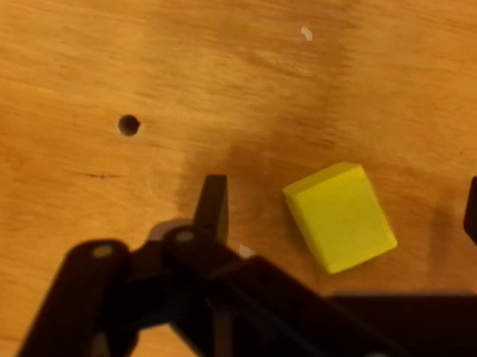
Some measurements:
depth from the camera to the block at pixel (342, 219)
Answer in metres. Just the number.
0.167
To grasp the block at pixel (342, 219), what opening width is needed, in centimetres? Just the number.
3.1
